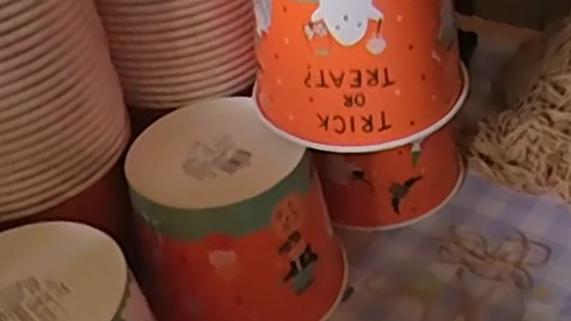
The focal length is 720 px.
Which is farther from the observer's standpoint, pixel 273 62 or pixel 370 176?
pixel 370 176

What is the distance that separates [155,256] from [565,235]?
0.335m

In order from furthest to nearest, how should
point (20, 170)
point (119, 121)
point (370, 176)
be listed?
point (370, 176) → point (119, 121) → point (20, 170)

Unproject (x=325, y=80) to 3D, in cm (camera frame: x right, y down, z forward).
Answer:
(2.7, -5.3, 47.0)

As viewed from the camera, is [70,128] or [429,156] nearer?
[70,128]

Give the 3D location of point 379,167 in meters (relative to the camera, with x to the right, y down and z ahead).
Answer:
(0.078, 0.005, 0.595)

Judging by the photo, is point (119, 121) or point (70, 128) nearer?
point (70, 128)

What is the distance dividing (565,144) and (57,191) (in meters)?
0.408

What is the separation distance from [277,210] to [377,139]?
8.3 centimetres

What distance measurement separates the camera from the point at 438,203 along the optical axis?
63.1cm

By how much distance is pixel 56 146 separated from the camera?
46.9 centimetres

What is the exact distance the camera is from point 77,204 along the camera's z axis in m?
0.535

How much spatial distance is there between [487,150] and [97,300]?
391 millimetres

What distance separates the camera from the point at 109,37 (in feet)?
1.744

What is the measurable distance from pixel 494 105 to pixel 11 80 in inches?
19.15

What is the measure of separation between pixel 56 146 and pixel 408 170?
28.6 centimetres

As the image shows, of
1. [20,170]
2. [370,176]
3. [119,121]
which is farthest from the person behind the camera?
[370,176]

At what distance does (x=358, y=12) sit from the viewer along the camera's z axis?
440 mm

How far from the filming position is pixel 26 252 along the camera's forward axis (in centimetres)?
46.2

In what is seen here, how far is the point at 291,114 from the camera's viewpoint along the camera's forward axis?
504 millimetres

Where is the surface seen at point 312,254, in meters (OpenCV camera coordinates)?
(0.020, 0.068, 0.528)

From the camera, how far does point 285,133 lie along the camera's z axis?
20.30 inches

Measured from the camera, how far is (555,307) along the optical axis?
0.541m
